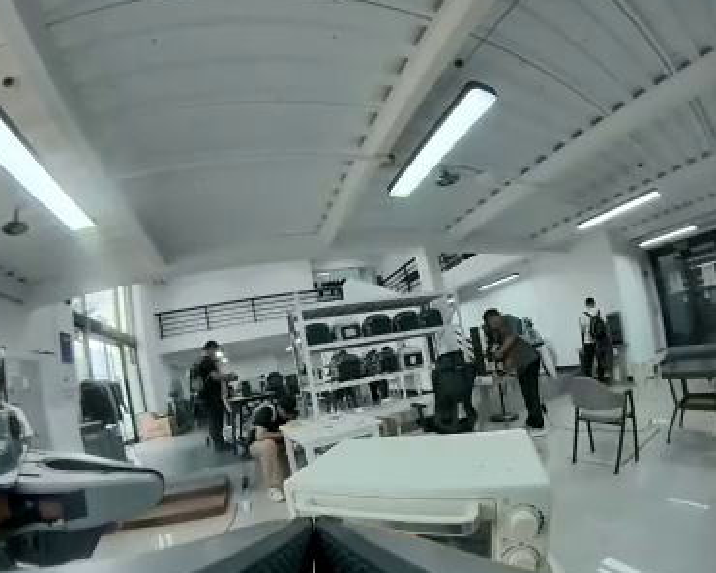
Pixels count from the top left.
### Distance of the oven at pixel (426, 488) relative to the spot at (556, 155)?
12.0ft.

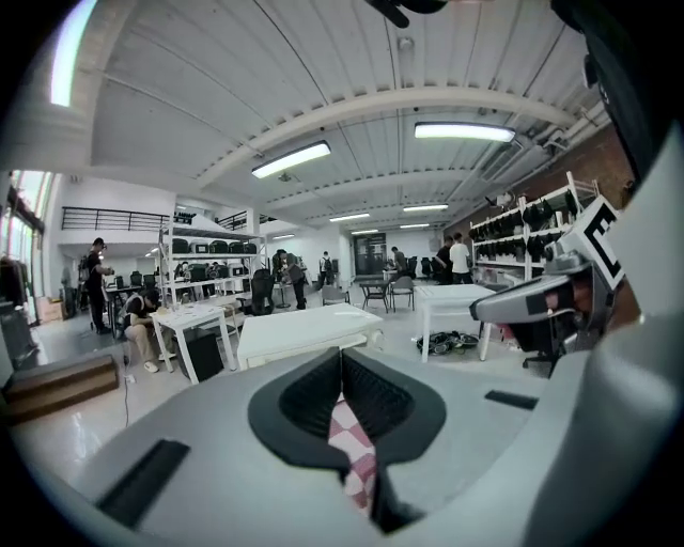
### Distance of the spot at (366, 126) relative to the white table at pixel (305, 331)?
8.0ft.

